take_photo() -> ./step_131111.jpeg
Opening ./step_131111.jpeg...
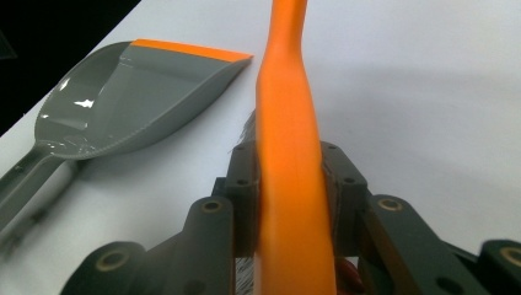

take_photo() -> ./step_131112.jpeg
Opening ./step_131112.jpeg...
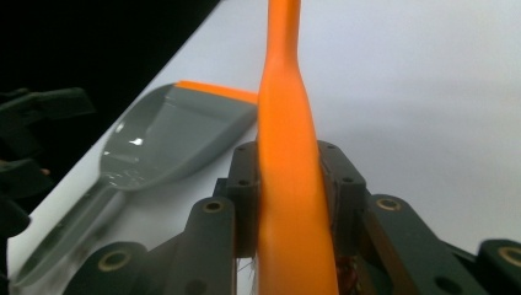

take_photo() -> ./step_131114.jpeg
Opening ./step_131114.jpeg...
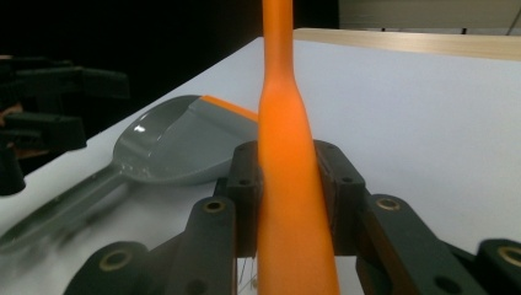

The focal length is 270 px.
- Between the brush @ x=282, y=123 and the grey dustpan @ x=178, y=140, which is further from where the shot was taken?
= grey dustpan
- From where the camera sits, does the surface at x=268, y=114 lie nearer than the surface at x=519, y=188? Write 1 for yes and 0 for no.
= 1
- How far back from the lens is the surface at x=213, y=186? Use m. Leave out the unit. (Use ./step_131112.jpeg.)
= 0.225
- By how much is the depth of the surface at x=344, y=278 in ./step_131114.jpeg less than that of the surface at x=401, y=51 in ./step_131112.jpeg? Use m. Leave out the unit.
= 0.052
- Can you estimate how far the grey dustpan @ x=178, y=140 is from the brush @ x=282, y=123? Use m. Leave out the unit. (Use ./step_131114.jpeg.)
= 0.248
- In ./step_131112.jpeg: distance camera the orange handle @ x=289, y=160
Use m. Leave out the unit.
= 0.085
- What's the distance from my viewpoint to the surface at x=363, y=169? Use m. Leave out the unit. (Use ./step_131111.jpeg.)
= 0.140
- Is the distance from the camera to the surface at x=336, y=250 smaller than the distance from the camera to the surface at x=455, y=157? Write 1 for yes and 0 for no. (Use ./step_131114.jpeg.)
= 1
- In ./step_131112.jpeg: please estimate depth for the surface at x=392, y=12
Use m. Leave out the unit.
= 0.236
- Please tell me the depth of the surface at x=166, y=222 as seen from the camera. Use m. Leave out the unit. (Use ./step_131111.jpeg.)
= 0.167
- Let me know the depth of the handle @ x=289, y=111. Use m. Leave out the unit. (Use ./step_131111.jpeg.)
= 0.083
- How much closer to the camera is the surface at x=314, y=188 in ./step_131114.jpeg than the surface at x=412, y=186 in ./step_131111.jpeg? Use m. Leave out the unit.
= 0.043
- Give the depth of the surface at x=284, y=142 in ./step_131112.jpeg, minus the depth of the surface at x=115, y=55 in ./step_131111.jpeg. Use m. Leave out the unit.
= -0.210
